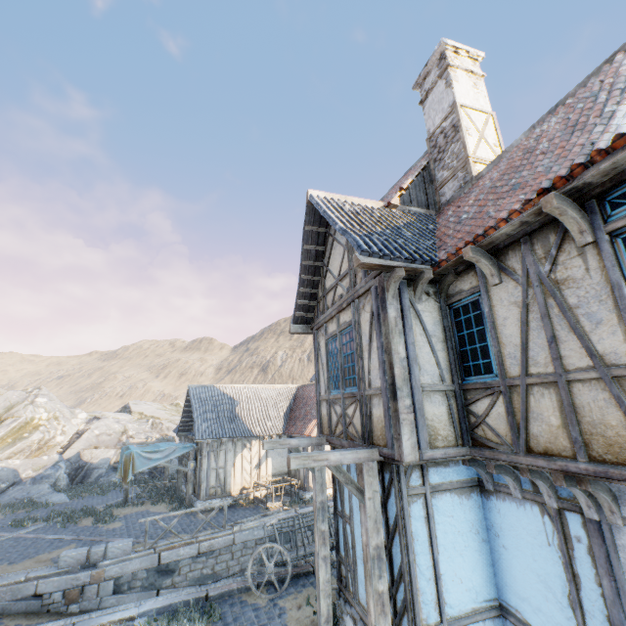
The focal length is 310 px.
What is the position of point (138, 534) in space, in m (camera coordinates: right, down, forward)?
(-7.33, 9.30, 13.14)

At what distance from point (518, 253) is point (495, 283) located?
0.48m

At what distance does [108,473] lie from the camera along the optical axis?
24.1 m

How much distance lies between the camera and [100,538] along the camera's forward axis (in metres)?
12.9

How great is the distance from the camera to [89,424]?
91.6ft

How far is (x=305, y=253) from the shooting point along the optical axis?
27.6 feet

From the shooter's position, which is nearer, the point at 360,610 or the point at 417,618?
the point at 417,618

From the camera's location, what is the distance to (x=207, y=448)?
17.0 metres

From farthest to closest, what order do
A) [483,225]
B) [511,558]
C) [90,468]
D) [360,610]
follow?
[90,468]
[360,610]
[511,558]
[483,225]

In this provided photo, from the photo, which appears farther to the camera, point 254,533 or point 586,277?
point 254,533

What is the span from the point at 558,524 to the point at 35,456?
3200 centimetres

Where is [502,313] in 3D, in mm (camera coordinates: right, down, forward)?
(2695, 7, 4457)

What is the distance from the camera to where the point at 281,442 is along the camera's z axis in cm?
723

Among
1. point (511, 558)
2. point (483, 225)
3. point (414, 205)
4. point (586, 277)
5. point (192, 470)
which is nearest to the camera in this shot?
point (586, 277)

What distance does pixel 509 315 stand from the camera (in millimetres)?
4352

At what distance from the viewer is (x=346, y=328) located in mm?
6789

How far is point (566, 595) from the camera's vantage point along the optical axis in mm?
4027

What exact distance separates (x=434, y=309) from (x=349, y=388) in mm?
2360

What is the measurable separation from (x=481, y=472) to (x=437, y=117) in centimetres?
928

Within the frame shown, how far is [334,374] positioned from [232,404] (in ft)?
45.8

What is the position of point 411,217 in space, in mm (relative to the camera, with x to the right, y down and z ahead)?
(2554, -2478, 8133)

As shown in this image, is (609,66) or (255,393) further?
(255,393)

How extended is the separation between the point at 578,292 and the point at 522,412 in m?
1.63
